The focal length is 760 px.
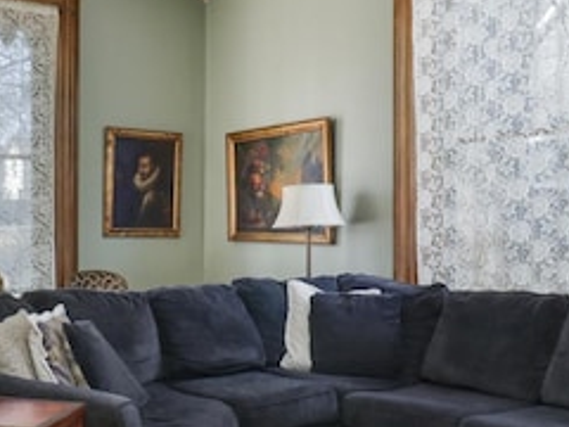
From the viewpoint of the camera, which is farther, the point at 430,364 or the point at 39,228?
the point at 39,228

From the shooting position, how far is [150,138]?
602 centimetres

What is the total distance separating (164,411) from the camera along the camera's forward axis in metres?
2.97

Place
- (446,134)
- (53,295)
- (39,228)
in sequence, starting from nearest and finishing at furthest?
1. (53,295)
2. (446,134)
3. (39,228)

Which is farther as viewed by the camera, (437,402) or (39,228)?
(39,228)

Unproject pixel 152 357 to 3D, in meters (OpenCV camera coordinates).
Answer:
(-0.63, 0.68, 3.50)

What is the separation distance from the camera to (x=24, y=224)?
17.5 ft

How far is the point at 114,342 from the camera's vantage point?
132 inches

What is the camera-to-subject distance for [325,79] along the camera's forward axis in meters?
5.27

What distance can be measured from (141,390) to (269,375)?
31.7 inches

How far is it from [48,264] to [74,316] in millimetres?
2335

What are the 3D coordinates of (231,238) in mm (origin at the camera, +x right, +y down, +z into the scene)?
(-443, 206, 5986)

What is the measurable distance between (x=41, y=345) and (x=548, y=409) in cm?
208

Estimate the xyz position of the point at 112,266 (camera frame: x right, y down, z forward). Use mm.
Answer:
(-1365, 425, 5827)

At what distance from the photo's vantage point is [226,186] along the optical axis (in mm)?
6034

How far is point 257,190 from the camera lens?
5757 millimetres

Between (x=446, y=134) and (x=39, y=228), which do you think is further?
(x=39, y=228)

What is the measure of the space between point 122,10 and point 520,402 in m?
4.18

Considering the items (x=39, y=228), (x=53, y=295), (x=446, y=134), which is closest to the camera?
(x=53, y=295)

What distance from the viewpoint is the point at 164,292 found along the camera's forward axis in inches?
149

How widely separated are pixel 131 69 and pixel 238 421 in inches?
142

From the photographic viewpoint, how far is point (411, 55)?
466cm

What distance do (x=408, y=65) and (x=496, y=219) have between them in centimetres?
110
